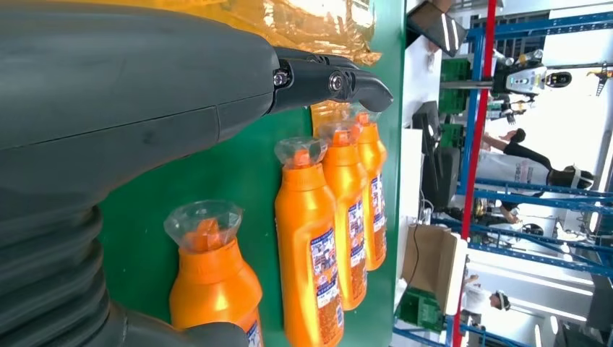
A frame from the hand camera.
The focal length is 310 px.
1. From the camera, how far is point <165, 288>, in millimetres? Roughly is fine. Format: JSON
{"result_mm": 262}
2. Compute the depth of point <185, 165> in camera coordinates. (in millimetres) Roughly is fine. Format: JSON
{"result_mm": 269}
